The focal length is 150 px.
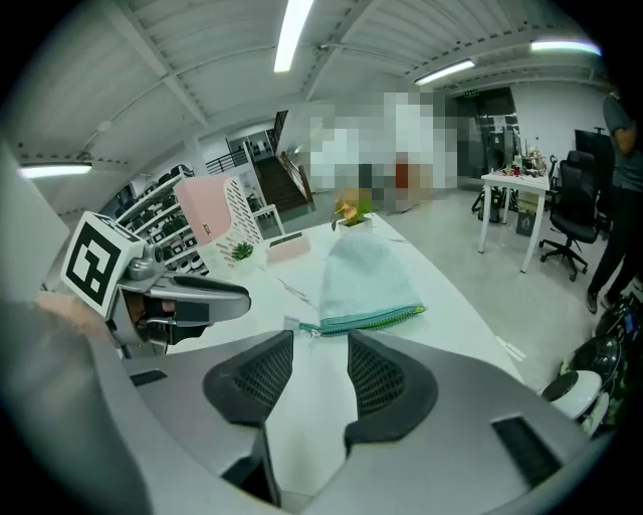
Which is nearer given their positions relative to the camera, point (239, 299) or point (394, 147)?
point (239, 299)

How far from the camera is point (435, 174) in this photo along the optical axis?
9.058ft

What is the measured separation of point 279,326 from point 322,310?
0.077 meters

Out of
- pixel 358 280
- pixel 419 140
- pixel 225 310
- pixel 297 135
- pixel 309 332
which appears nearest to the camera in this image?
pixel 225 310

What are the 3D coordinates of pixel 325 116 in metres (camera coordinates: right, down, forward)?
(0.142, -3.848, 3.342)

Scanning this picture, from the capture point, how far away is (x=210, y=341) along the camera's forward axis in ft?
0.733

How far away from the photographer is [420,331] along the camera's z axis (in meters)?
0.153

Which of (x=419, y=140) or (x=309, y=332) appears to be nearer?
(x=309, y=332)

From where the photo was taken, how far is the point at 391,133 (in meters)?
2.325

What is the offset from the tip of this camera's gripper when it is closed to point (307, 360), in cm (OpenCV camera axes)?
(-0.8, 7.8, 6.0)

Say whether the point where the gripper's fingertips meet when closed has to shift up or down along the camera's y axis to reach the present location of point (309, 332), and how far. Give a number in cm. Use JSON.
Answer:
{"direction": "down", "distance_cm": 5.8}

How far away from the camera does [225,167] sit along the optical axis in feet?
11.880

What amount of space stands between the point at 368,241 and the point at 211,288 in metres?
0.251

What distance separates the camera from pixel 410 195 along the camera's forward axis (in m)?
2.569

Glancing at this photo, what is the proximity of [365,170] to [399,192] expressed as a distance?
99.5cm

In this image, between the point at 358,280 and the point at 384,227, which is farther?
the point at 384,227

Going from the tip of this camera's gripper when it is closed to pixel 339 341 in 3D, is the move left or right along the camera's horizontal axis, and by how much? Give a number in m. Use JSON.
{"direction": "right", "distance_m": 0.032}

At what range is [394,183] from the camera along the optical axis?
8.704ft

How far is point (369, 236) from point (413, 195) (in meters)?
3.113

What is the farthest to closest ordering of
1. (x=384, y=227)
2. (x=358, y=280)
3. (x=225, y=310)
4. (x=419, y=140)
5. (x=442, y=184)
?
(x=442, y=184), (x=419, y=140), (x=384, y=227), (x=358, y=280), (x=225, y=310)

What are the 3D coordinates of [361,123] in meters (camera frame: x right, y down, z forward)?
(0.936, -2.988, 2.743)

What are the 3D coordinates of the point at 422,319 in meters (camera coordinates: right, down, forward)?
(0.132, 0.083, 0.166)

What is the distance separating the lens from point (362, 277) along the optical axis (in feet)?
0.801

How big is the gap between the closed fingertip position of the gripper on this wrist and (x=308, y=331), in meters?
0.111

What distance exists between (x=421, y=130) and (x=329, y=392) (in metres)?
4.084

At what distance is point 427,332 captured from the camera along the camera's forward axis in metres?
0.149

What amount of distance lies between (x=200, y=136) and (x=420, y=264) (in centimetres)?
376.5
